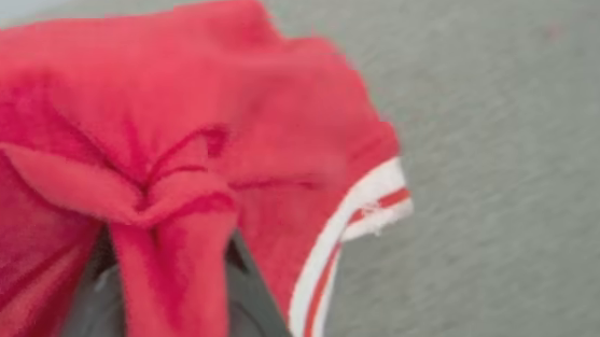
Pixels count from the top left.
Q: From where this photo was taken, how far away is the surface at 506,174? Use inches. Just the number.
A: 9
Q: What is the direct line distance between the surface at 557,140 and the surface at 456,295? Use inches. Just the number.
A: 3
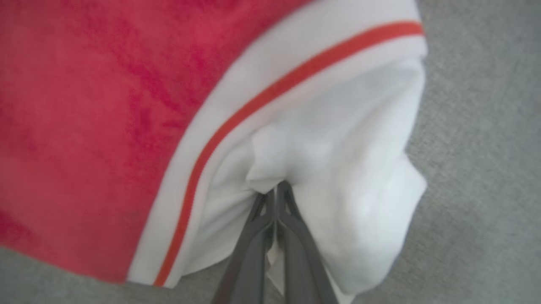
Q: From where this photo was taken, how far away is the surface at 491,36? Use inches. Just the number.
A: 3
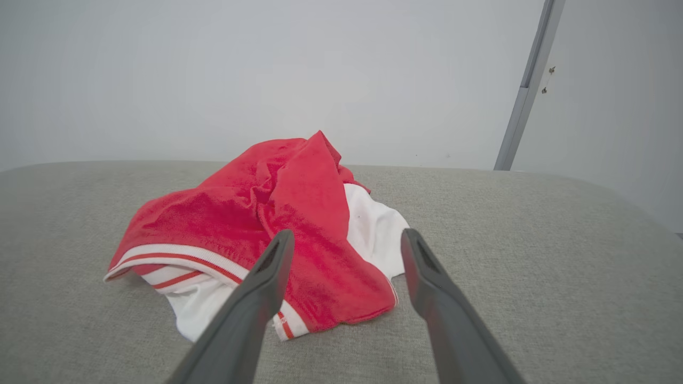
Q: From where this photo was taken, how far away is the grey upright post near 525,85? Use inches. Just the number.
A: 20
